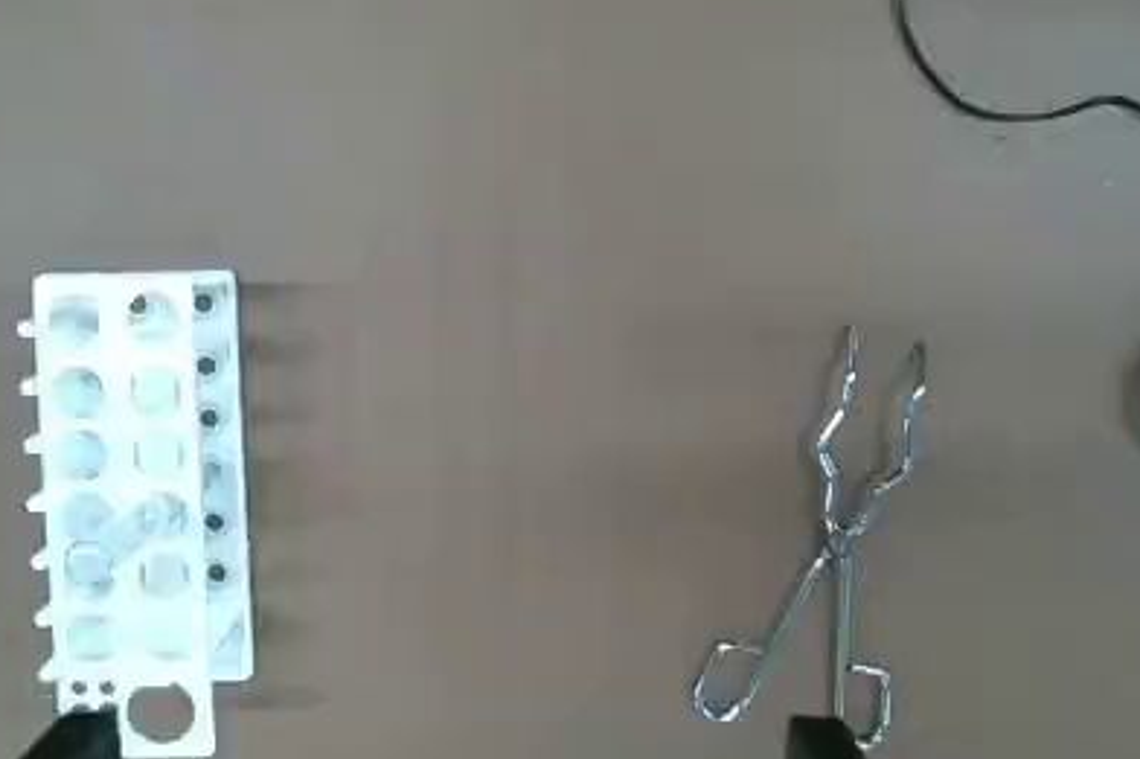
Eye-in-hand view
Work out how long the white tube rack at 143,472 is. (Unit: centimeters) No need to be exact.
22 cm.
